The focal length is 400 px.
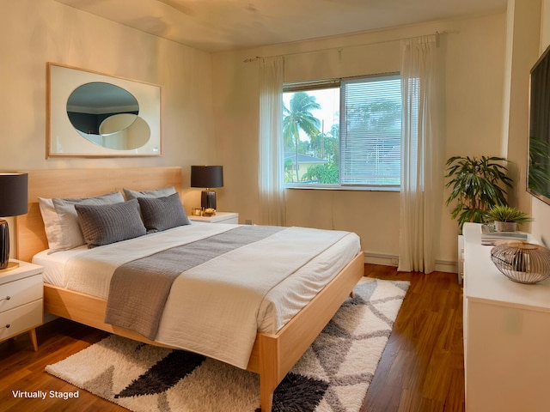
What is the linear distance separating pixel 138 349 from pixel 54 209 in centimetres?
131

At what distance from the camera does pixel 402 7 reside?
3.76 metres

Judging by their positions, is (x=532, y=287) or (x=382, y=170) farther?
(x=382, y=170)

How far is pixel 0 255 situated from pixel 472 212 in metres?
3.76

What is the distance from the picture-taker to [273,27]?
430 centimetres

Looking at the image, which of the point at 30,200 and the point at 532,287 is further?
the point at 30,200

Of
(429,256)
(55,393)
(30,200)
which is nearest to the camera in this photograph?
(55,393)

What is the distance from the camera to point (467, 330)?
164cm

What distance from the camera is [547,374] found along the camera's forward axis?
1532 mm

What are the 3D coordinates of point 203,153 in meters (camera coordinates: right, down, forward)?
(-0.95, -0.70, 5.26)

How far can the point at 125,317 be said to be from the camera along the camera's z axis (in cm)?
235

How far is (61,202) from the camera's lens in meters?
3.12

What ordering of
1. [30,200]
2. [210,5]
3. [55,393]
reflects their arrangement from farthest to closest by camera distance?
[210,5]
[30,200]
[55,393]

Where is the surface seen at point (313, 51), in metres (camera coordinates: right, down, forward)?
(0.46, -1.87, 4.81)

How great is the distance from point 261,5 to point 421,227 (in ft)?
9.11

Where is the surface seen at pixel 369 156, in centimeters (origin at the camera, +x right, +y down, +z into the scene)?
(111, -58, 468)

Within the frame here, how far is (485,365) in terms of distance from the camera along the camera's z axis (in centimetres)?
161

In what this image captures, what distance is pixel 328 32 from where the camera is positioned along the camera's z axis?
4.48 meters

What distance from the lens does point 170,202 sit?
12.6 ft

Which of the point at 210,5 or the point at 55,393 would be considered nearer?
the point at 55,393

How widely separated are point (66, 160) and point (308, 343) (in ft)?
8.57

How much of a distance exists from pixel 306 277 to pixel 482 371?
3.37 feet

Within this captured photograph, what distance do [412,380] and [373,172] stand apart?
281 centimetres
